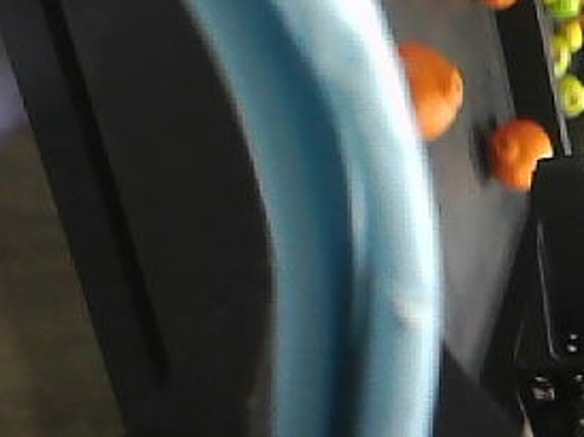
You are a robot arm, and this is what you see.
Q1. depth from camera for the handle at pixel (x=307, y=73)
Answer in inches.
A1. Approximately 2.8 in.

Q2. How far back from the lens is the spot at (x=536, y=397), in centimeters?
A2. I'd say 40.9 cm.

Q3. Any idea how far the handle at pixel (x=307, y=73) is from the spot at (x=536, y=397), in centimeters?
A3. Best guess: 35.7 cm.

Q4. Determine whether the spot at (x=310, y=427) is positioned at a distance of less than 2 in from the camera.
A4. No.

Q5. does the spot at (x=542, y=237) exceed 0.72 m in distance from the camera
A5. No.

